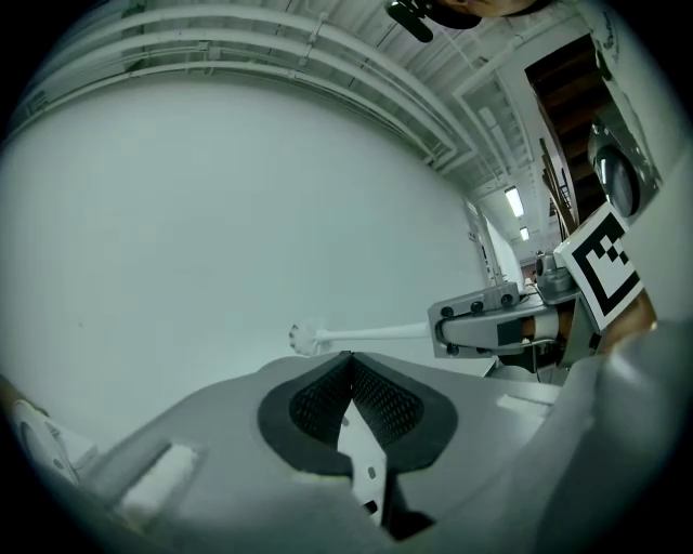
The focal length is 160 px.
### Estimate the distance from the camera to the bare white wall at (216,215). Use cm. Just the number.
42

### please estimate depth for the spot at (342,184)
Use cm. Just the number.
71

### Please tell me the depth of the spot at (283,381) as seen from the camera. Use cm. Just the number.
7

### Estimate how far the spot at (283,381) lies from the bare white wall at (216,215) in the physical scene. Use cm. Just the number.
57

